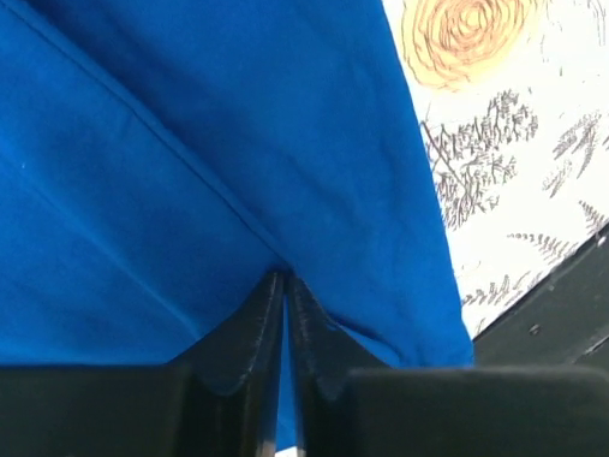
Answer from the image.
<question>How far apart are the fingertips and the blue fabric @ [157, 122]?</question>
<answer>approx 6.5 cm</answer>
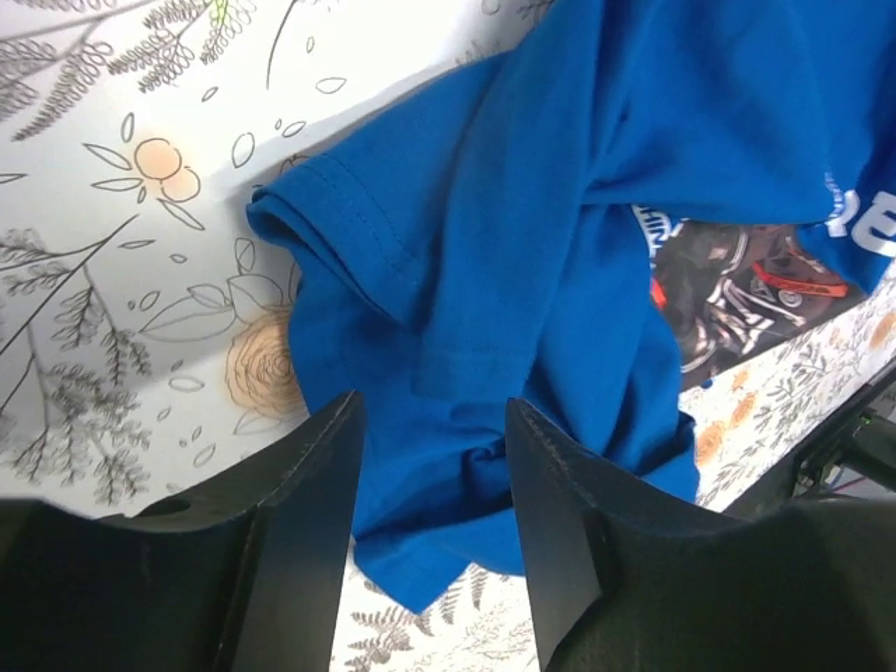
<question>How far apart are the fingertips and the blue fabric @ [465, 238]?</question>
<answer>approx 5.0 cm</answer>
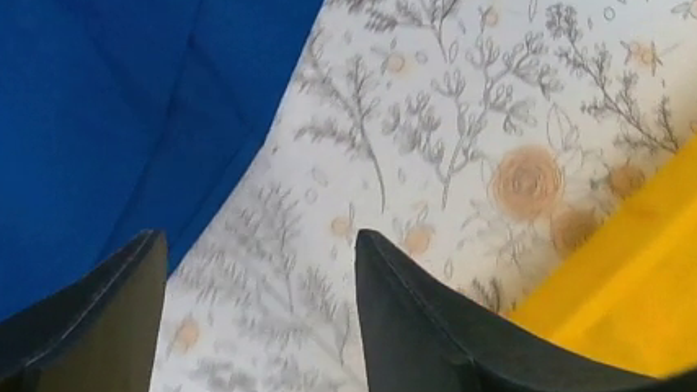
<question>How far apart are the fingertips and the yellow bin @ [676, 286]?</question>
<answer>approx 30.9 cm</answer>
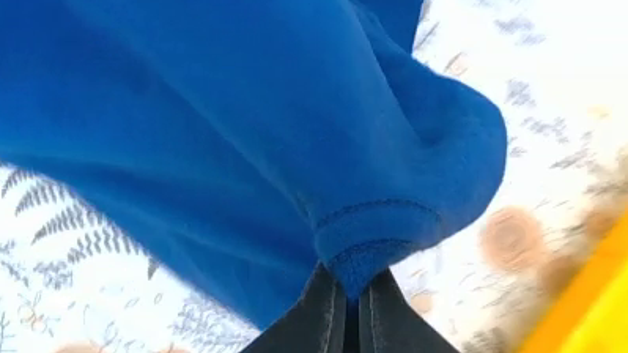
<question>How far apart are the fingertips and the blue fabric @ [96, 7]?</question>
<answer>approx 18.9 cm</answer>
